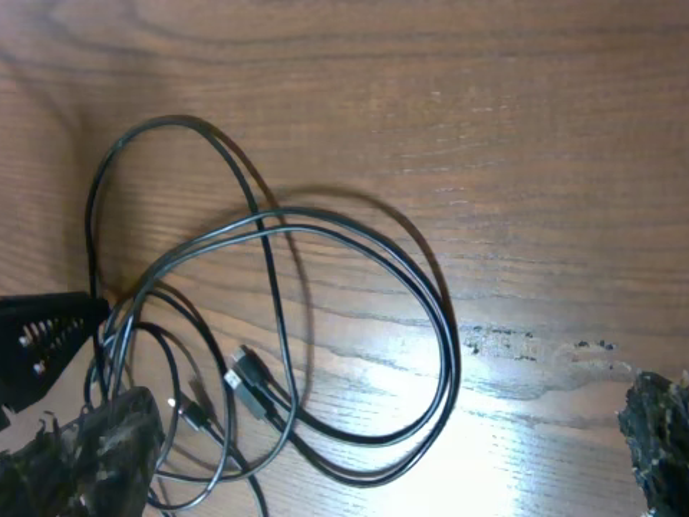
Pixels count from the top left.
[request] How far is the spot at pixel (356, 132) from where the picture was taken?
[reply] 0.267 m
[request] farther from camera: the spot at pixel (544, 191) or the spot at pixel (32, 322)?
[reply] the spot at pixel (32, 322)
[request] Depth of the spot at pixel (170, 119) from the viewer?
[reply] 0.329 m
[request] Range to the spot at pixel (208, 303)?
[reply] 0.340 m
[request] Quick one: depth of the spot at pixel (300, 191)?
[reply] 0.290 m
[request] please estimate depth for the spot at pixel (339, 443)
[reply] 0.304 m
[request] The spot at pixel (208, 303) is how far from the spot at pixel (170, 119)?
[reply] 0.130 m
